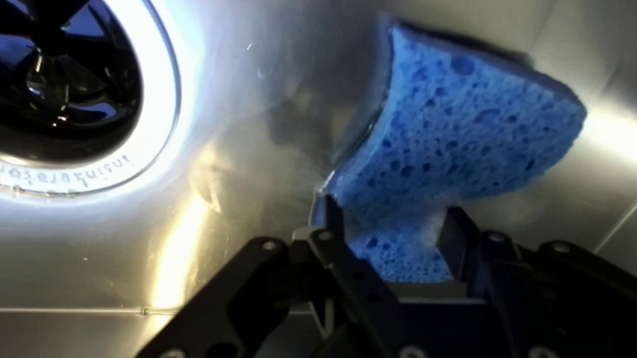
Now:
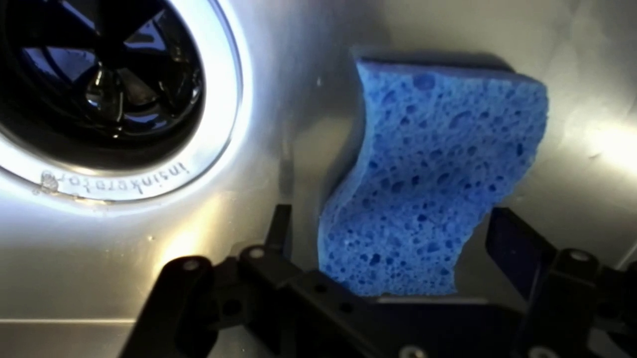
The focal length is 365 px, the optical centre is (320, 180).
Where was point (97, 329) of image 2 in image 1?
[53, 318]
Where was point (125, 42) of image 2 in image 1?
[62, 27]
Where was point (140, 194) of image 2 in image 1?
[85, 186]
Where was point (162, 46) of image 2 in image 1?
[101, 33]
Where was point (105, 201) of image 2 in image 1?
[49, 193]
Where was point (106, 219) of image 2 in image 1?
[51, 211]
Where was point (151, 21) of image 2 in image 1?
[86, 5]
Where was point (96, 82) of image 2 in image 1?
[37, 69]
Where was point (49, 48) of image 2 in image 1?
out of view
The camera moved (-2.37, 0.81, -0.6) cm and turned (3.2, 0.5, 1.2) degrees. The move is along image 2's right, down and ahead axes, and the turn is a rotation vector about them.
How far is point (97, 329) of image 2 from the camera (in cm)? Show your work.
In image 1: (53, 318)
Lens distortion: small
Without the rotation = (53, 318) rotated by (-3.2, -0.5, -1.2) degrees = (45, 349)
Disparity in x = 45 - 97 = -52 px
Pixels from centre = 45 - 320 = -275 px
Depth = (focal length * move right - pixels from centre * move ahead) / disparity = (365 * (-2.37) - (-275) * (-0.6)) / (-52) = (-865.05 - 165) / (-52) = -1030.05 / (-52) = 19.8 cm
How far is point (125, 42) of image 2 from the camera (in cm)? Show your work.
In image 1: (62, 27)
Lens distortion: small
Without the rotation = (62, 27) rotated by (-3.2, -0.5, -1.2) degrees = (60, 55)
Disparity in x = 60 - 125 = -65 px
Pixels from centre = 60 - 320 = -260 px
Depth = (focal length * move right - pixels from centre * move ahead) / disparity = (365 * (-2.37) - (-260) * (-0.6)) / (-65) = (-865.05 - 156) / (-65) = -1021.05 / (-65) = 15.7 cm
